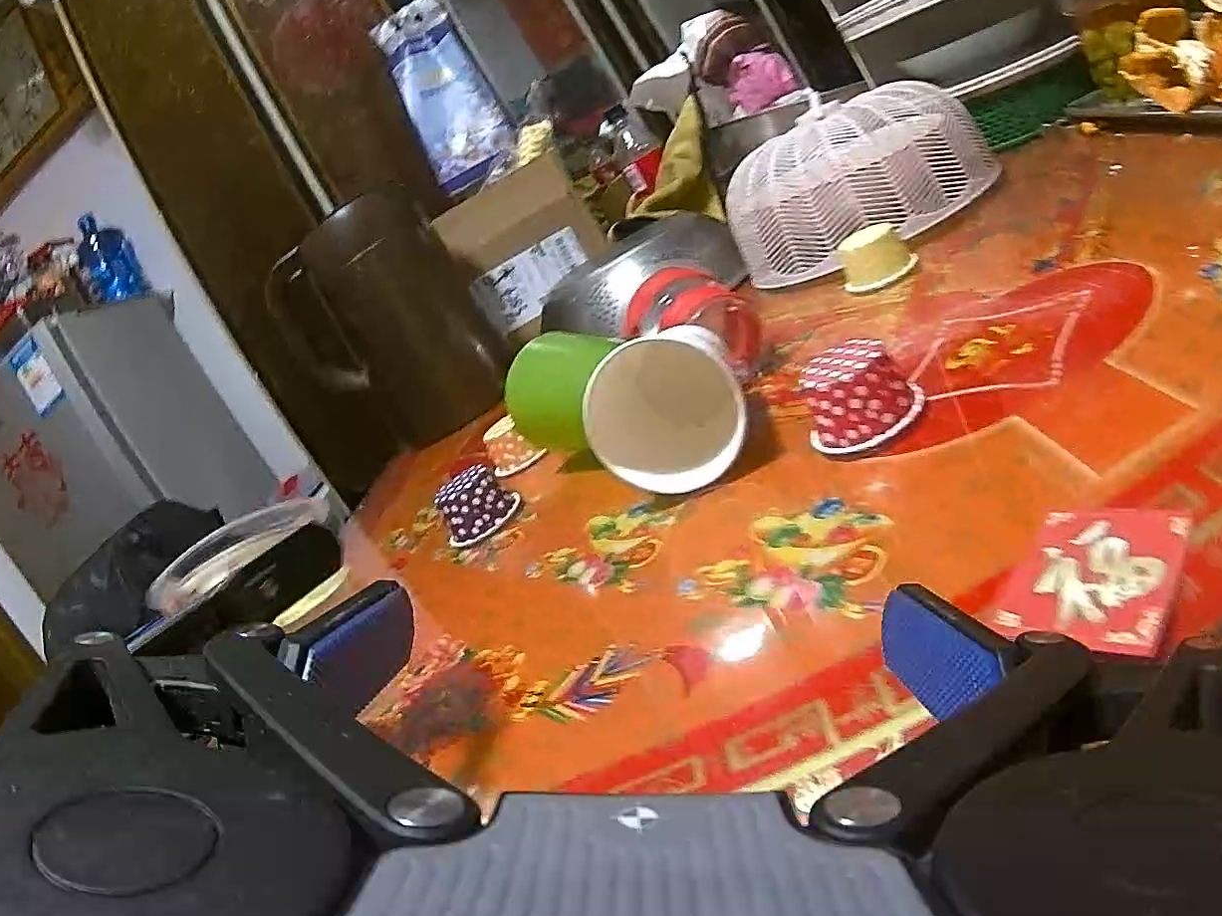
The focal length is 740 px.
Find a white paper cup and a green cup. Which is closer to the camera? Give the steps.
White paper cup: pixel (669, 411), depth ≈ 33.3 cm
Green cup: pixel (550, 386), depth ≈ 42.0 cm
Compare the depths: 33.3 < 42.0
Answer: white paper cup
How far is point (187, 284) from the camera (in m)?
1.770
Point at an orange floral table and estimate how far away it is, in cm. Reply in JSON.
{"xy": [1008, 506], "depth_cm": 21.4}
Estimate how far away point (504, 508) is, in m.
0.431
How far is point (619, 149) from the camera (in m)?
0.864
